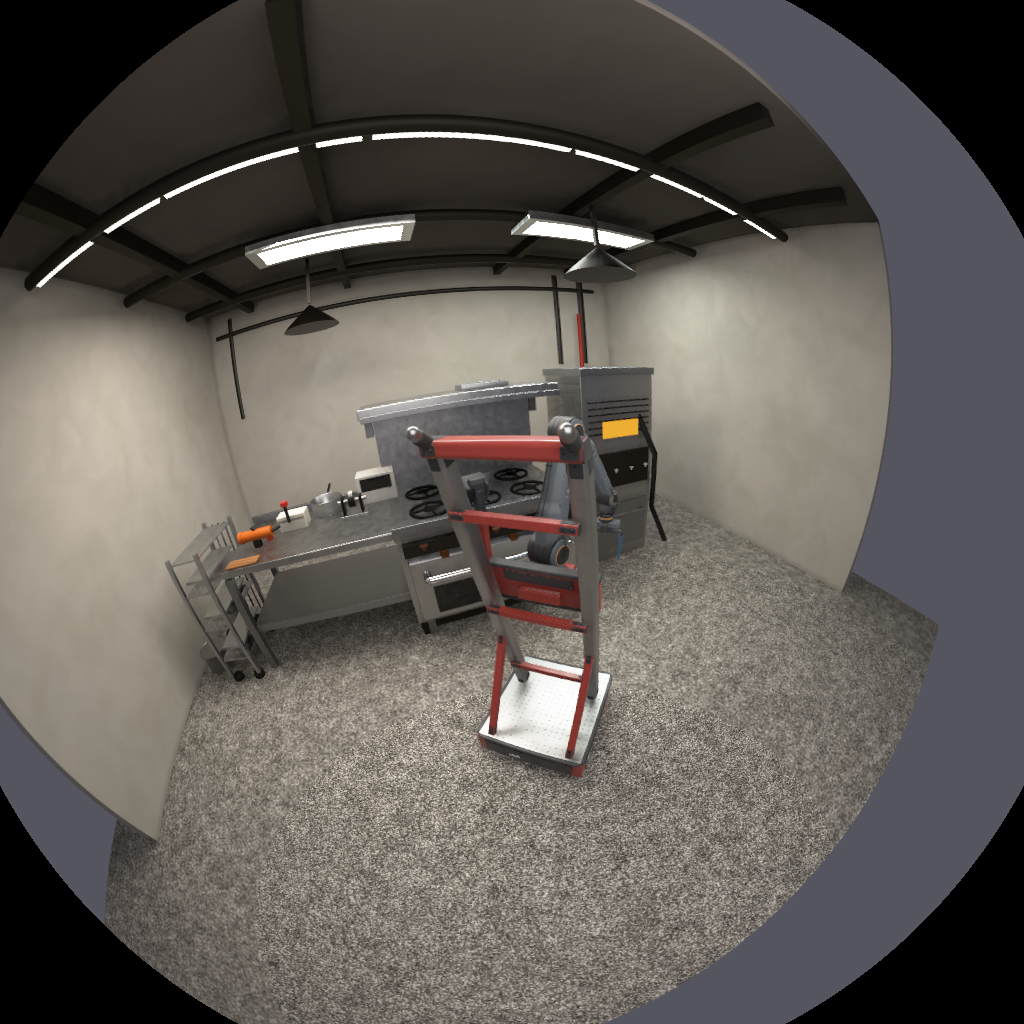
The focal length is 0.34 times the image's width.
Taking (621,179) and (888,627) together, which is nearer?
(621,179)

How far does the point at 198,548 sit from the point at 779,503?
15.351 feet

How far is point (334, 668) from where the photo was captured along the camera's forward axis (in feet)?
6.734

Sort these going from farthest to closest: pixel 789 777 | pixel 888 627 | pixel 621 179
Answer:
pixel 888 627, pixel 621 179, pixel 789 777

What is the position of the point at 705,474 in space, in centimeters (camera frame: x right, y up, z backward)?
(215.9, 41.8, -348.5)

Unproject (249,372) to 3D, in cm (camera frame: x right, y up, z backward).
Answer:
(-302.9, 161.0, -301.9)

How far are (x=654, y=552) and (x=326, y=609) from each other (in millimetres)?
2810

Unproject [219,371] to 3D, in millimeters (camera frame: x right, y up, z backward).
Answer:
(-3419, 1642, -2847)

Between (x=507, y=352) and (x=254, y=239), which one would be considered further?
(x=507, y=352)

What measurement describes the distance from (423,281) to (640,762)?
4740 millimetres

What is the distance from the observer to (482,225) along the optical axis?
229.0 centimetres

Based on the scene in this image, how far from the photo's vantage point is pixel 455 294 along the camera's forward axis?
358.4cm

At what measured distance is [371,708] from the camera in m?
1.760

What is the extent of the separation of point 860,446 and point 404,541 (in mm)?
3438

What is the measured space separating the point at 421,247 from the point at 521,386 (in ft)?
6.279

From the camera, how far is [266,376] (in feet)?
10.252

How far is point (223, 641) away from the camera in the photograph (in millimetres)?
1974

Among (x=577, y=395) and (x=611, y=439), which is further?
(x=611, y=439)

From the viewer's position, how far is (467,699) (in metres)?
1.833

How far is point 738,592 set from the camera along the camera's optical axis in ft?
7.822

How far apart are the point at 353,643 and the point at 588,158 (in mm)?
3600

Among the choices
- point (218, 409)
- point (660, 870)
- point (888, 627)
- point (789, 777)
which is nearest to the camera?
point (660, 870)

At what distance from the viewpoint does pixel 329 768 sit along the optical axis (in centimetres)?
134.4
